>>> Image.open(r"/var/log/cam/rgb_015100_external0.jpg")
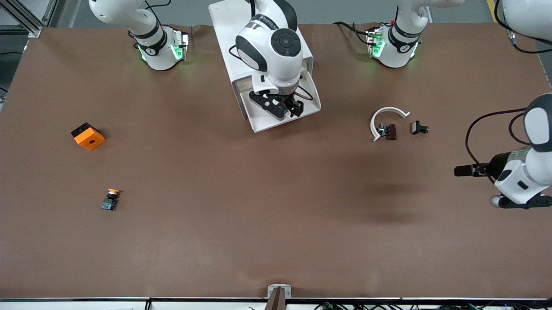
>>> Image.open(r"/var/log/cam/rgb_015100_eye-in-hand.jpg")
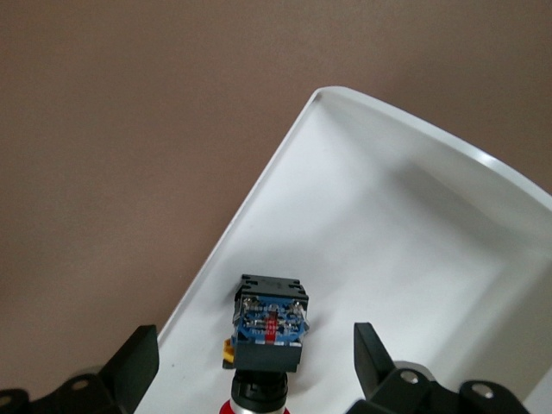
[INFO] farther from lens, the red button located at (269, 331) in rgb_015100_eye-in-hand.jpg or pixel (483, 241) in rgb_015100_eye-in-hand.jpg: pixel (483, 241) in rgb_015100_eye-in-hand.jpg
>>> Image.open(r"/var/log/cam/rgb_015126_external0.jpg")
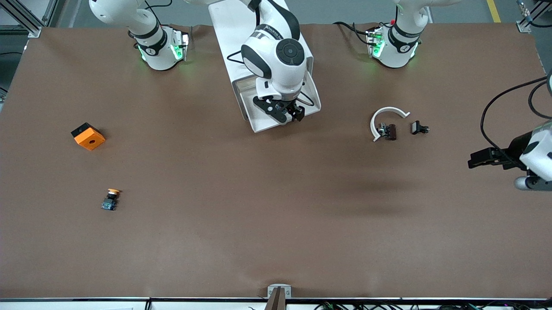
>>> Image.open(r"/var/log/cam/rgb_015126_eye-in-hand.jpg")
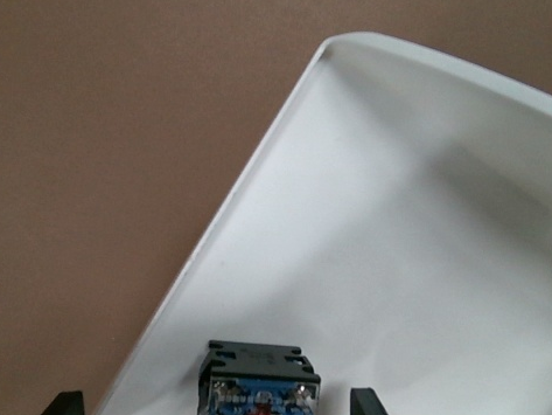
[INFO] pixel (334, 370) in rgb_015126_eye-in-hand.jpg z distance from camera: 16.5 cm
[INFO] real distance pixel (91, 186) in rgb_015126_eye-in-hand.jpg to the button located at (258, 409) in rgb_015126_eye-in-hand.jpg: 19.9 cm
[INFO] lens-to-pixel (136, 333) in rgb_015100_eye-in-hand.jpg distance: 13.8 cm
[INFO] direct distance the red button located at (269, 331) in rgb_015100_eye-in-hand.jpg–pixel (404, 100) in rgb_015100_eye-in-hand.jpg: 26.3 cm
